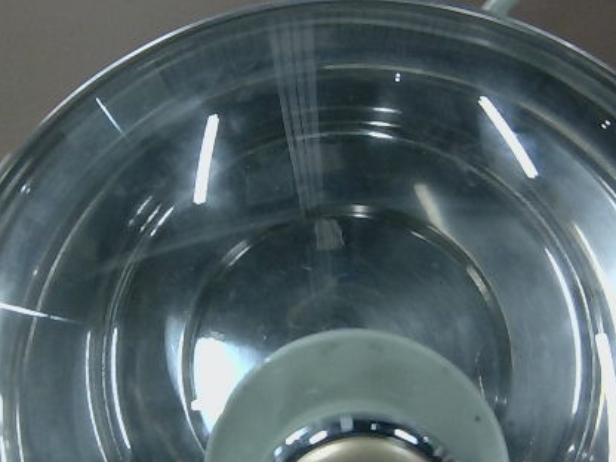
1. For this photo, is the surface at column 564, row 320 or the surface at column 267, row 403 closer to the camera?
the surface at column 267, row 403
2. For this photo, is the surface at column 327, row 447 or the surface at column 213, row 3 closer to the camera?
the surface at column 327, row 447
3. For this photo, is the surface at column 213, row 43 or the surface at column 433, row 218 closer to the camera?
the surface at column 213, row 43
4. How far does the camera sit from the surface at column 125, row 37?
32.5cm
5. What's the distance between the surface at column 213, row 43 and the surface at column 125, row 37?
15.0cm
